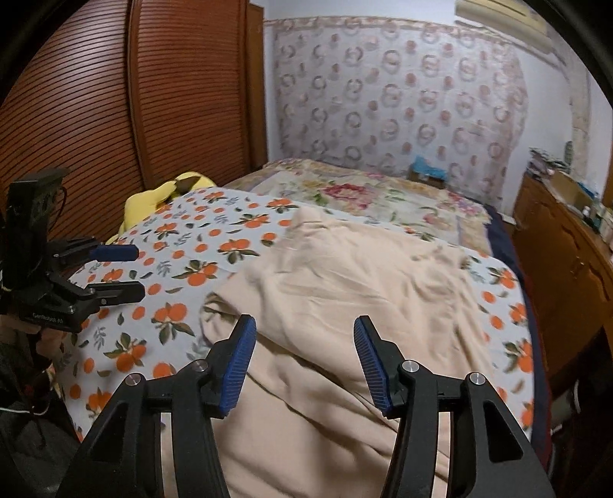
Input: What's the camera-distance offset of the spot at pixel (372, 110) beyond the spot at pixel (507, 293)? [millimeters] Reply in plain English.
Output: The difference in camera distance, the spot at pixel (372, 110) minus the spot at pixel (507, 293), is 1379 mm.
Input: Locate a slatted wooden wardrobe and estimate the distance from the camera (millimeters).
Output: (134, 114), 575 mm
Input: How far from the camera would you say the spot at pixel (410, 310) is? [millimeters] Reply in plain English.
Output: Relative to the camera, the spot at pixel (410, 310) sits at a depth of 206 mm.
